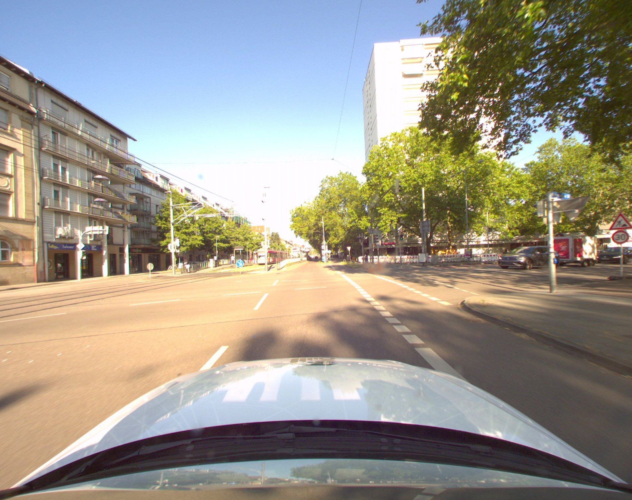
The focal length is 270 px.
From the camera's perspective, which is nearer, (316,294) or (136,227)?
(316,294)

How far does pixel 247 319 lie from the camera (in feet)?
20.6

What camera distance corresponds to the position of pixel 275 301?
8.70m

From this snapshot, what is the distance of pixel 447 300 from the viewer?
8469 millimetres

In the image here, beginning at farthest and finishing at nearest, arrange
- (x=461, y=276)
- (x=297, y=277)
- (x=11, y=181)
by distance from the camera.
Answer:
(x=11, y=181) → (x=297, y=277) → (x=461, y=276)

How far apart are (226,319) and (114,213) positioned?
4401cm

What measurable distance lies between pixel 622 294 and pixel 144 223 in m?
52.3

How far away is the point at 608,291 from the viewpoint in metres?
8.76

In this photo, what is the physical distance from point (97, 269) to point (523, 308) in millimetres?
45245

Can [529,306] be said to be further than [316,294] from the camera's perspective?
No

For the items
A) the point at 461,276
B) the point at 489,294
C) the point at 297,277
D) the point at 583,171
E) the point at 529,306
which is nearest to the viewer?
the point at 529,306

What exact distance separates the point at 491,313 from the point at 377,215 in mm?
38763

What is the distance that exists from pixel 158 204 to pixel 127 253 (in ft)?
57.3

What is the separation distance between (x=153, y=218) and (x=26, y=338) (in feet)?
168

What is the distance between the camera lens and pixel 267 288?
1203 cm

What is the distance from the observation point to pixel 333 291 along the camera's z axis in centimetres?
1047

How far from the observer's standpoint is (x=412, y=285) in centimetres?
1181

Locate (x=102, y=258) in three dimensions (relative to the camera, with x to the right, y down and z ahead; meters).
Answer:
(-29.57, 1.13, 37.02)

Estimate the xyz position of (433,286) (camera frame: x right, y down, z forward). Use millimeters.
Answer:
(4841, 1476, 11353)

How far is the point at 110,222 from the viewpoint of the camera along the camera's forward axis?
118 feet

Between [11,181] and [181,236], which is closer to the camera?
[11,181]

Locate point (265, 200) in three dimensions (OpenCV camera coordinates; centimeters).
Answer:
(-525, -496, 2795)

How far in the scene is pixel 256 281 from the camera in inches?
606
